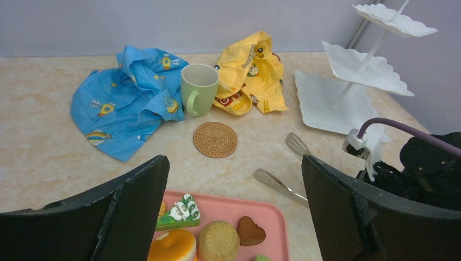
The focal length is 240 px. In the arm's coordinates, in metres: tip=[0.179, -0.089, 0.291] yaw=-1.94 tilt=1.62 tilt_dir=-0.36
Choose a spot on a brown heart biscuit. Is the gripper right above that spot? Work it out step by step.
Brown heart biscuit: pixel (251, 233)
Going straight down, the gripper lands: below the image
Offset right in the image ≈ 0.083 m
Offset up in the image ≈ 0.055 m
Image right, in the arm's axes = (cos(yaw), sin(yaw)) = (cos(-1.94), sin(-1.94)) = (-0.361, -0.933)
Image up, in the arm's axes = (-sin(yaw), cos(yaw)) = (0.933, -0.361)
Move = offset right · image right + offset up · image up = 0.083 · (-0.361, -0.933) + 0.055 · (0.933, -0.361) = (0.021, -0.097) m
Target = tip + move = (0.179, -0.089) + (0.021, -0.097) = (0.200, -0.186) m
Length of the move = √(0.021² + (-0.097)²) = 0.099 m
Lined up (within 0.02 m)? 0.099 ≥ 0.02, so no
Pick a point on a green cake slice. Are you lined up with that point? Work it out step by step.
Green cake slice: pixel (181, 217)
Going straight down, the gripper lands: below the image
Offset right in the image ≈ -0.035 m
Offset up in the image ≈ 0.062 m
Image right, in the arm's axes = (cos(yaw), sin(yaw)) = (cos(-1.94), sin(-1.94)) = (-0.361, -0.933)
Image up, in the arm's axes = (-sin(yaw), cos(yaw)) = (0.933, -0.361)
Move = offset right · image right + offset up · image up = -0.035 · (-0.361, -0.933) + 0.062 · (0.933, -0.361) = (0.070, 0.010) m
Target = tip + move = (0.179, -0.089) + (0.070, 0.010) = (0.249, -0.079) m
Length of the move = √(0.070² + 0.010²) = 0.071 m
Lined up (within 0.02 m)? 0.071 ≥ 0.02, so no
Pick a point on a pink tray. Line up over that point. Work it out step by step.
Pink tray: pixel (219, 209)
Going straight down, the gripper lands: below the image
Offset right in the image ≈ 0.028 m
Offset up in the image ≈ 0.096 m
Image right, in the arm's axes = (cos(yaw), sin(yaw)) = (cos(-1.94), sin(-1.94)) = (-0.361, -0.933)
Image up, in the arm's axes = (-sin(yaw), cos(yaw)) = (0.933, -0.361)
Move = offset right · image right + offset up · image up = 0.028 · (-0.361, -0.933) + 0.096 · (0.933, -0.361) = (0.079, -0.061) m
Target = tip + move = (0.179, -0.089) + (0.079, -0.061) = (0.258, -0.150) m
Length of the move = √(0.079² + (-0.061)²) = 0.100 m
Lined up before the move (within 0.02 m)? 0.100 ≥ 0.02, so no
